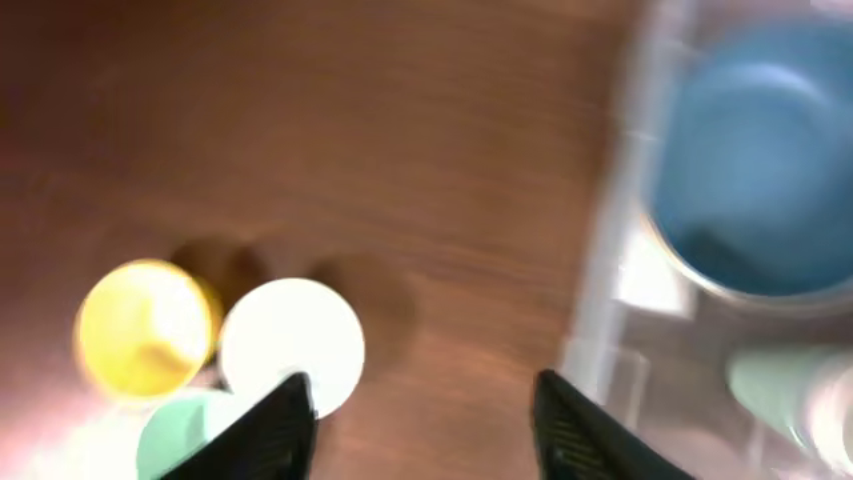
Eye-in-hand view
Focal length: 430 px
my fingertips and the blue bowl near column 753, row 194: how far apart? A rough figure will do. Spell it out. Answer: Thirty-nine centimetres.
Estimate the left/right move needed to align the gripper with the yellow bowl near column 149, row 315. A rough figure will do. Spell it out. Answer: Left by twenty-seven centimetres.
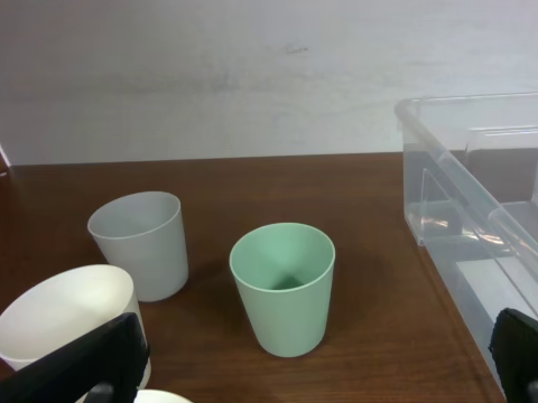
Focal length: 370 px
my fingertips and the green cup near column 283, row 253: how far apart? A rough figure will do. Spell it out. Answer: Twenty-one centimetres.
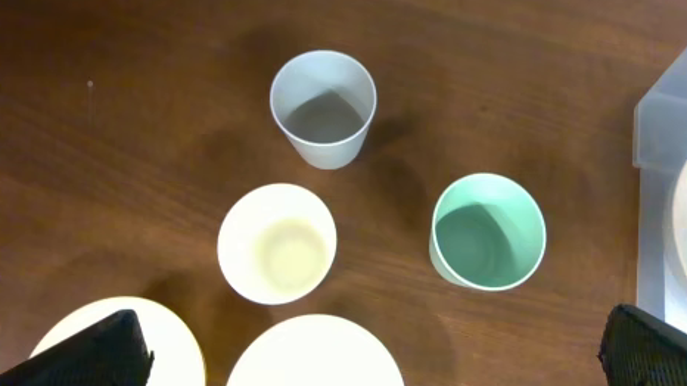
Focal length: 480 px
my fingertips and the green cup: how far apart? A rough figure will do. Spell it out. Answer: Thirty-one centimetres.
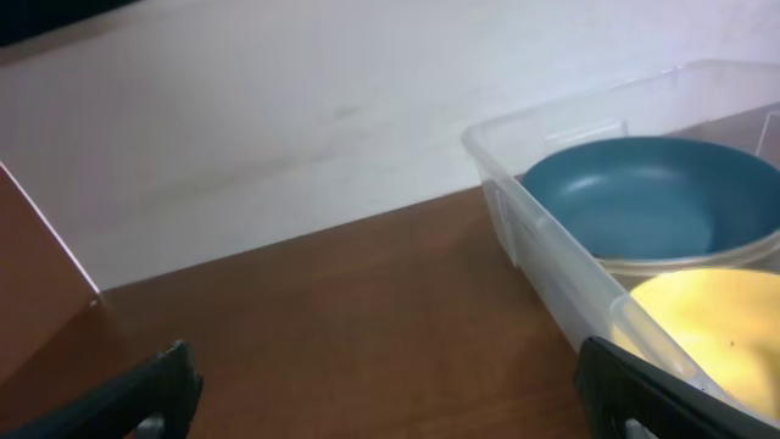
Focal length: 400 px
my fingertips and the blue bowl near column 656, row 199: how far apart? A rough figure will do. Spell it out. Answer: Forty-one centimetres.
